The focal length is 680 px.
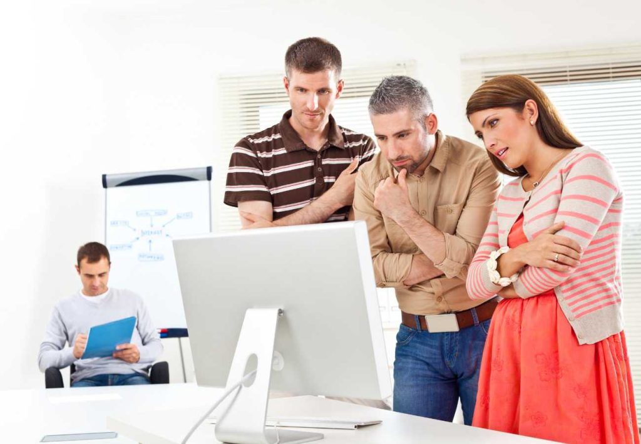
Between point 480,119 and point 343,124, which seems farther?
point 343,124

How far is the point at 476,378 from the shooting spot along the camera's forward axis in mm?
1957

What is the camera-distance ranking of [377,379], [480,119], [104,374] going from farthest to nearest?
[104,374], [480,119], [377,379]

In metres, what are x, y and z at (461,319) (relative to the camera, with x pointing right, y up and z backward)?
(0.41, -0.29, -1.99)

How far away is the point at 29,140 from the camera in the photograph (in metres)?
4.20

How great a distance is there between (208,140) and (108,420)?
3.49 meters

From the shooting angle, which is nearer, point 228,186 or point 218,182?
point 228,186

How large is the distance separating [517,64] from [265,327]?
3.84 m

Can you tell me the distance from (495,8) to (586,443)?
3.83m

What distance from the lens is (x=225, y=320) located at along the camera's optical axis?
150cm

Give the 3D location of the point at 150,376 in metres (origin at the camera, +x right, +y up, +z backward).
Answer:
(-0.87, -0.79, -3.47)

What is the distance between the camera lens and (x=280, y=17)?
4.95 metres

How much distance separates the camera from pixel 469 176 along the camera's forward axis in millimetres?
2055

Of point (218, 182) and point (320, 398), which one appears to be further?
point (218, 182)

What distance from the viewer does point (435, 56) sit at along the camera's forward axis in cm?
475

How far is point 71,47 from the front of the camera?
15.2 ft

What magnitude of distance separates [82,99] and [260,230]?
3.78 metres

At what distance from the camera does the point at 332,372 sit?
1392mm

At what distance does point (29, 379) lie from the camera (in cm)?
413

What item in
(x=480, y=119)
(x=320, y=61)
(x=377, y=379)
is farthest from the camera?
(x=320, y=61)

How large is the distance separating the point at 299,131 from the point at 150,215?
7.77 ft

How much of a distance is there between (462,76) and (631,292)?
72.9 inches

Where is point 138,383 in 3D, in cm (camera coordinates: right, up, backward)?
(-99, -88, -369)
